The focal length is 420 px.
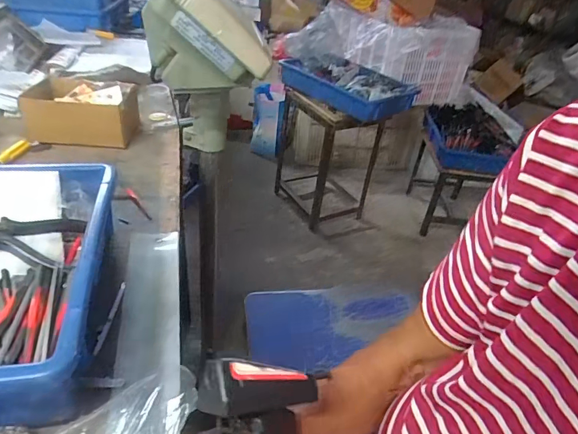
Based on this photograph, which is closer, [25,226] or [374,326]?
[25,226]

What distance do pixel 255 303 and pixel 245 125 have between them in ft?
4.28

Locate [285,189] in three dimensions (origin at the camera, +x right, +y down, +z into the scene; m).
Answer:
(-0.017, -0.115, 1.767)

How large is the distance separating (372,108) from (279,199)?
1.871ft

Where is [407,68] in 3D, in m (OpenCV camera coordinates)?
(0.448, -0.559, 1.602)

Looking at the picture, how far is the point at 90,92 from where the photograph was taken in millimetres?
697

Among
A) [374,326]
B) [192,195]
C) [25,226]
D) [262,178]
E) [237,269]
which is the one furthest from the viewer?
[262,178]

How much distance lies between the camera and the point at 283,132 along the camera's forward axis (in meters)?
1.88

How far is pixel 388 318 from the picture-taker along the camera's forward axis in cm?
111.6

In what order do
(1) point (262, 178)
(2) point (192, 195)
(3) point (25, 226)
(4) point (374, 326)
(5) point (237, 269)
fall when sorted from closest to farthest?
(3) point (25, 226), (4) point (374, 326), (5) point (237, 269), (2) point (192, 195), (1) point (262, 178)

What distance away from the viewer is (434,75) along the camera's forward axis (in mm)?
1658

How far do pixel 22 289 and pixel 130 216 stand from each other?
197 millimetres

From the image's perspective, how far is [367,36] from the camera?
1.62 meters

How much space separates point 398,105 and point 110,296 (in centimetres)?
117.2

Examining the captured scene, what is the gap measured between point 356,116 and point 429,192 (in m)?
0.71

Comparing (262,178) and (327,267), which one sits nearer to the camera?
(327,267)

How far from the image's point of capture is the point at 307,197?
1.77 m

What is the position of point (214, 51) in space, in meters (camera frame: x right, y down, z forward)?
(-0.084, -0.187, 0.479)

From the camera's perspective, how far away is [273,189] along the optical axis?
5.704 feet

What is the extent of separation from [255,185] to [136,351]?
4.523 feet

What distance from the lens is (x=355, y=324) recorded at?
1.10 metres

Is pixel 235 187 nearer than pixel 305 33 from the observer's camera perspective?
No

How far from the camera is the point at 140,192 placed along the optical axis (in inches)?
22.50
